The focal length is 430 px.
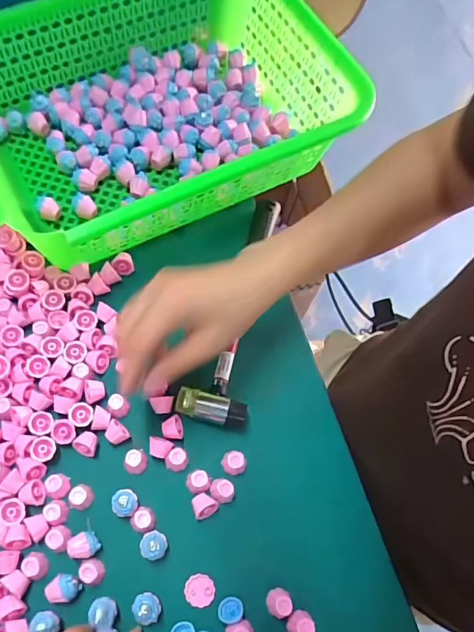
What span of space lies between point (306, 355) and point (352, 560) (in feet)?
0.585

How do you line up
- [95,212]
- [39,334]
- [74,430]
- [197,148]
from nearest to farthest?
[74,430] < [39,334] < [95,212] < [197,148]

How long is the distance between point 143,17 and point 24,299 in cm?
33.4

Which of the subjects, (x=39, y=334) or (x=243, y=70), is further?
(x=243, y=70)

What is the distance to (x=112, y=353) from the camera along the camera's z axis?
37.3 cm

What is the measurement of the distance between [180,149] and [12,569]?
43.0 centimetres

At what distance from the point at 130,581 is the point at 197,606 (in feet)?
0.183

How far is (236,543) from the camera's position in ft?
1.054

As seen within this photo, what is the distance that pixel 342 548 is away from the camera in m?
0.330

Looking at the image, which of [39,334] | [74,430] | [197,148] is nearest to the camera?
[74,430]

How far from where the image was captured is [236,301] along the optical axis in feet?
1.002

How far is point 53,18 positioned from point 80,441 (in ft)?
1.350

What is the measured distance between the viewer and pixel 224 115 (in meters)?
0.516

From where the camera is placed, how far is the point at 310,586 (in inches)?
12.28

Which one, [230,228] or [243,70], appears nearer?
[230,228]

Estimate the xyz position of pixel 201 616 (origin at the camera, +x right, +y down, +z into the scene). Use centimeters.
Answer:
(-2.7, 23.1, 28.4)

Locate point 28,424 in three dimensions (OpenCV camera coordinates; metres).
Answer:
(-0.176, 0.091, 0.327)

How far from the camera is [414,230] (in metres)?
0.416

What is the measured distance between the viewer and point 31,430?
32.5 cm

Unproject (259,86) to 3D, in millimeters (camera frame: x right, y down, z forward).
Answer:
(17, -244, 551)

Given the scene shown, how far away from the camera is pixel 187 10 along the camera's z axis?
1.803 ft

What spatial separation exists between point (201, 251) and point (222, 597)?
32.5 cm

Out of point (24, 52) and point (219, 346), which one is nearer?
point (219, 346)
